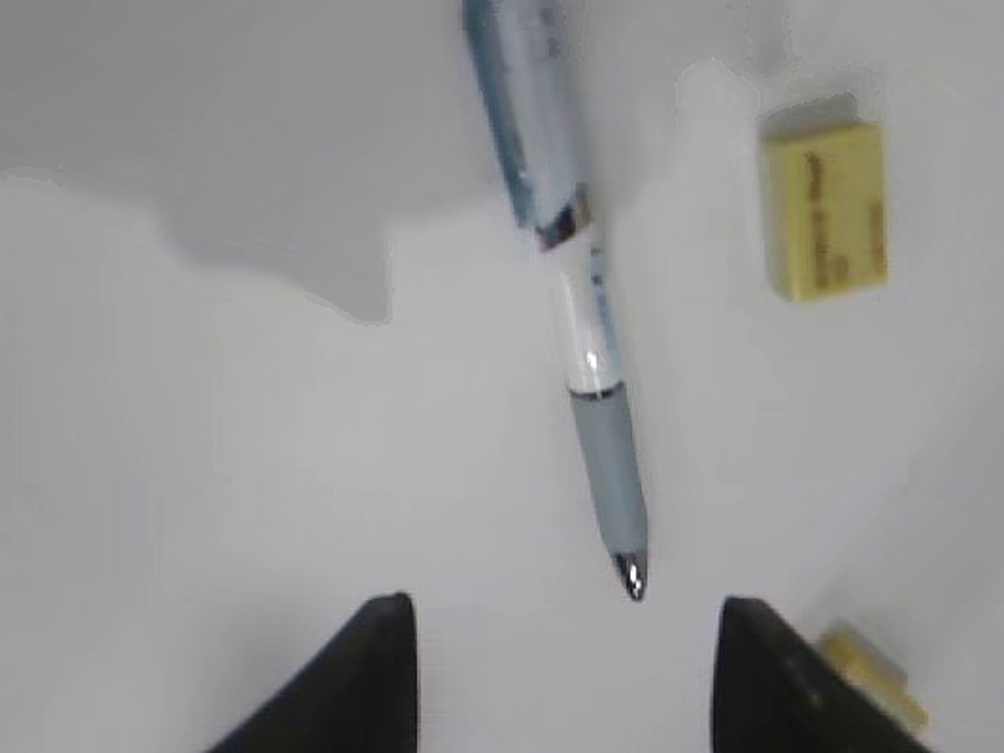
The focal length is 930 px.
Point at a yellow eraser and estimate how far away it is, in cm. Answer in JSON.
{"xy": [823, 178], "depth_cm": 18.0}
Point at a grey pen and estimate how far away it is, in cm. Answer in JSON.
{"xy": [518, 42], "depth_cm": 16.6}
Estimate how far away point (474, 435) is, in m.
0.20
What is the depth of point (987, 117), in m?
0.19
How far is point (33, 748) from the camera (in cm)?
20.3
